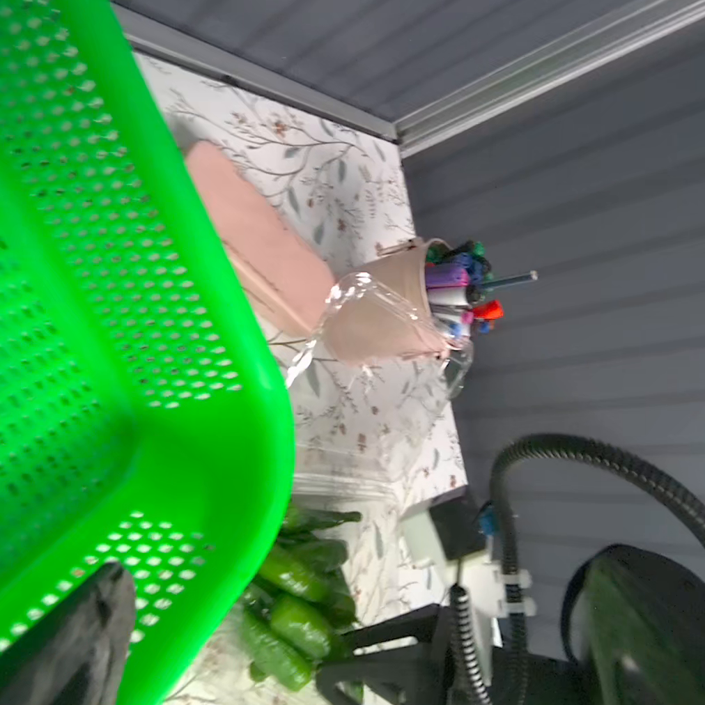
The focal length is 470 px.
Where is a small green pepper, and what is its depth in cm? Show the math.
Location: (269, 651)
Edge pixels: (240, 627), (307, 683)
Apparent size = √((307 - 240)² + (683 - 627)²) = 87 px
Actual size ≈ 5.8 cm
Distance from the camera = focal length × actual size / apparent size = 470 × 5.8 / 87 = 31.3 cm
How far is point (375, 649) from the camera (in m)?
0.337
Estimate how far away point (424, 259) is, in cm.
38.3
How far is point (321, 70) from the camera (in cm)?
50.4
